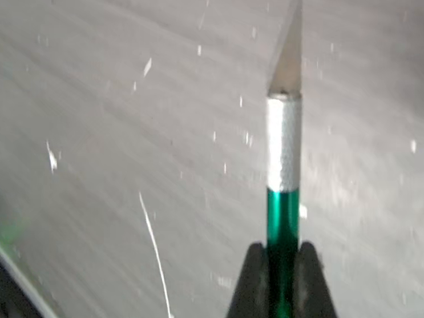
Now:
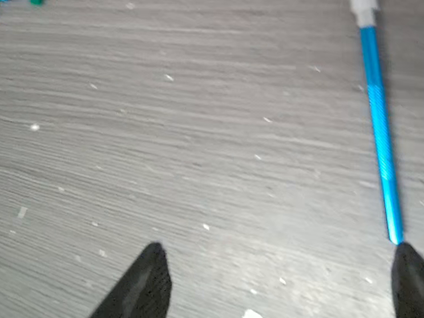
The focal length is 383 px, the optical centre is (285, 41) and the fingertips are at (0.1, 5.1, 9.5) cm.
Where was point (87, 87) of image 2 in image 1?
out of view
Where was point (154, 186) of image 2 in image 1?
[333, 73]
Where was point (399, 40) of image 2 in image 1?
out of view
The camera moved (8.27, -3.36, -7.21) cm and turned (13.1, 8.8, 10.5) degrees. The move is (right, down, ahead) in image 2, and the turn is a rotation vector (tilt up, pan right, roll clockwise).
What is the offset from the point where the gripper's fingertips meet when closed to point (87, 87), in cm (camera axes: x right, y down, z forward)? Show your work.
In image 1: out of view, so can't triangulate
Estimated depth ~ 26.1 cm
Right of the camera ~ -13.5 cm
Down from the camera ~ 2.9 cm
Offset = (right, down, depth) - fingertips = (-13.5, 2.9, 26.1) - (0.1, 5.1, 9.5) = (-13.6, -2.2, 16.6) cm
Would the fingertips close on that exact spot? no
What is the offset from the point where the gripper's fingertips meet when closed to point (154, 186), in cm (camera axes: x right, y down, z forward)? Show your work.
In image 1: (333, 73)
Lens distortion: small
With the camera's turn undone = (333, 73) rotated by (-13.1, -8.8, -10.5) degrees = (288, 159)
Parallax in x = 288 - 154 = 134 px
Pixels from centre = 288 - 285 = 3 px
Depth = (focal length * move right - pixels from centre * move ahead) / parallax = (383 * 8.27 - 3 * (-7.21)) / 134 = (3167.41 - (-21.63)) / 134 = 3189.04 / 134 = 23.8 cm
Right of the camera ~ -8.1 cm
Down from the camera ~ 8.4 cm
Offset = (right, down, depth) - fingertips = (-8.1, 8.4, 23.8) - (0.1, 5.1, 9.5) = (-8.2, 3.3, 14.3) cm
Would the fingertips close on that exact spot? no
